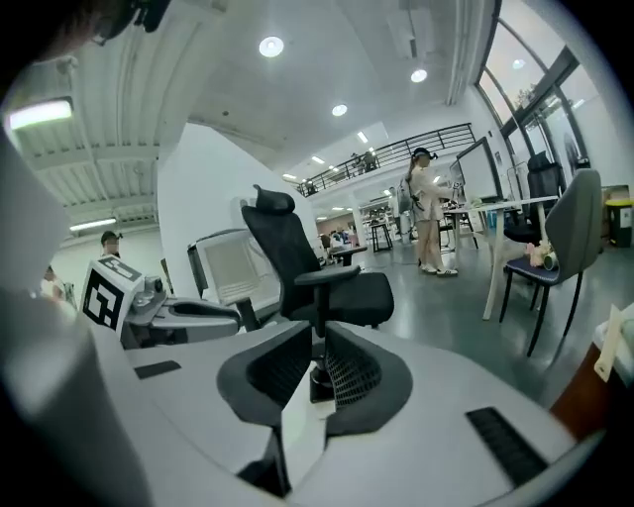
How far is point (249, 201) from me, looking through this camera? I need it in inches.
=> About 110.8 inches
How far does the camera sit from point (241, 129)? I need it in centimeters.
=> About 459.8 centimeters
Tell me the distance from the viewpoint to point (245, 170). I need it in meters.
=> About 3.016 meters
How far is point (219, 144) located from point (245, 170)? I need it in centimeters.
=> About 83.4 centimeters
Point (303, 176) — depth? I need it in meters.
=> About 7.906 meters
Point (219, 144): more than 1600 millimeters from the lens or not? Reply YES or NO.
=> YES
